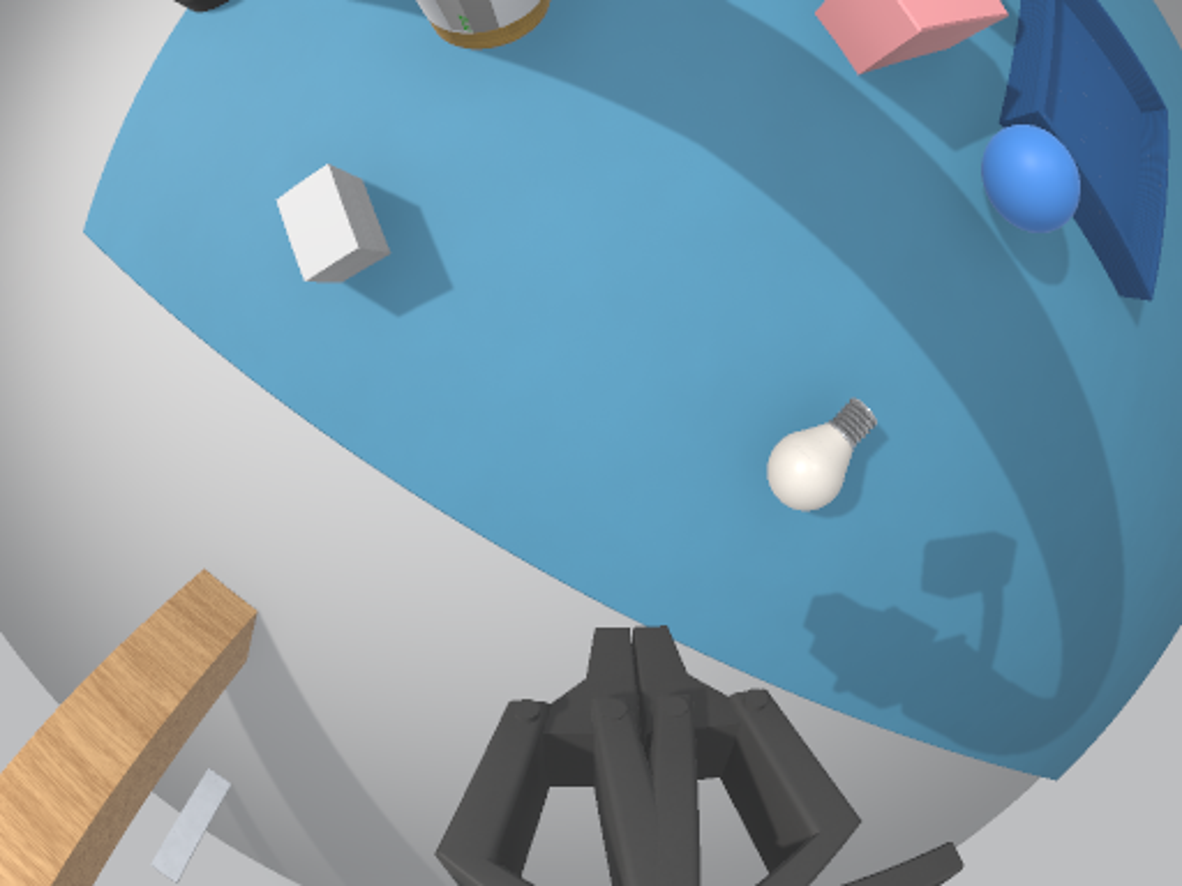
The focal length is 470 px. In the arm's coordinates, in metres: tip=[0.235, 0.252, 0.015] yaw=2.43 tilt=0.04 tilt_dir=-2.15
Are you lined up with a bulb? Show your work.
Bulb: pixel (818, 457)
Where the gripper would land: (609, 480)
Gap right in the image ≈ 0.082 m
Gap up in the image ≈ 0.020 m
Image right, in the arm's axes = (cos(yaw), sin(yaw)) = (cos(2.43), sin(2.43)) = (-0.757, 0.653)
Image up, in the arm's axes = (-sin(yaw), cos(yaw)) = (-0.653, -0.757)
Move = gap right * image right + gap up * image up = 0.082 * (-0.757, 0.653) + 0.020 * (-0.653, -0.757) = (-0.075, 0.038) m
Goal = tip + move = (0.235, 0.252) + (-0.075, 0.038) = (0.160, 0.290) m
Distance to move = sqrt((-0.075)^2 + 0.038^2) = 0.084 m
Lined up (within 0.02 m)? 0.084 >= 0.02, so no
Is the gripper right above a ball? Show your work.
Ball: pixel (1030, 178)
Where the gripper would land: (609, 480)
Gap right in the image ≈ 0.189 m
Gap up in the image ≈ 0.155 m
Image right, in the arm's axes = (cos(yaw), sin(yaw)) = (cos(2.43), sin(2.43)) = (-0.757, 0.653)
Image up, in the arm's axes = (-sin(yaw), cos(yaw)) = (-0.653, -0.757)
Move = gap right * image right + gap up * image up = 0.189 * (-0.757, 0.653) + 0.155 * (-0.653, -0.757) = (-0.244, 0.006) m
Goal = tip + move = (0.235, 0.252) + (-0.244, 0.006) = (-0.009, 0.258) m
Distance to move = sqrt((-0.244)^2 + 0.006^2) = 0.244 m
Lined up (within 0.02 m)? 0.244 >= 0.02, so no
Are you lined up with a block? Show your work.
Block: pixel (331, 224)
Where the gripper would land: (609, 480)
Gap right in the image ≈ -0.105 m
Gap up in the image ≈ 0.111 m
Image right, in the arm's axes = (cos(yaw), sin(yaw)) = (cos(2.43), sin(2.43)) = (-0.757, 0.653)
Image up, in the arm's axes = (-sin(yaw), cos(yaw)) = (-0.653, -0.757)
Move = gap right * image right + gap up * image up = -0.105 * (-0.757, 0.653) + 0.111 * (-0.653, -0.757) = (0.007, -0.153) m
Goal = tip + move = (0.235, 0.252) + (0.007, -0.153) = (0.242, 0.099) m
Distance to move = sqrt(0.007^2 + (-0.153)^2) = 0.153 m
Lined up (within 0.02 m)? 0.153 >= 0.02, so no
